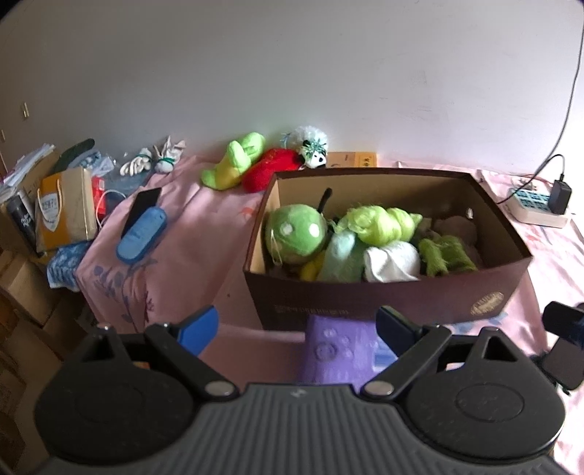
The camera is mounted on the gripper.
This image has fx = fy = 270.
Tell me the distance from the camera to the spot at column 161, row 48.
approx. 548 millimetres
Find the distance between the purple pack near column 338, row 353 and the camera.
approx. 230 millimetres
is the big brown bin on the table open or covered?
open at the top
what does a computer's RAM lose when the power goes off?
its stored data
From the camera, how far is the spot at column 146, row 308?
approx. 384 millimetres
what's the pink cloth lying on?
the table
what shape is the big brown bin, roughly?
rectangular
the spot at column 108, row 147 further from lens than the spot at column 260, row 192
yes
